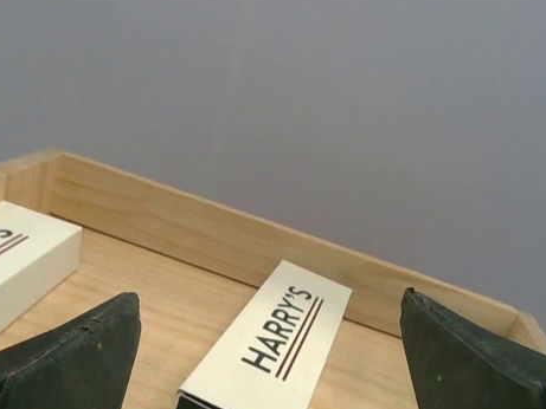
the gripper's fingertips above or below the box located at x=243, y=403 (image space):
above
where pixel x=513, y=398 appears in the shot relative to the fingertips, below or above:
below
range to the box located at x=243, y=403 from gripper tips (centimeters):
8.2
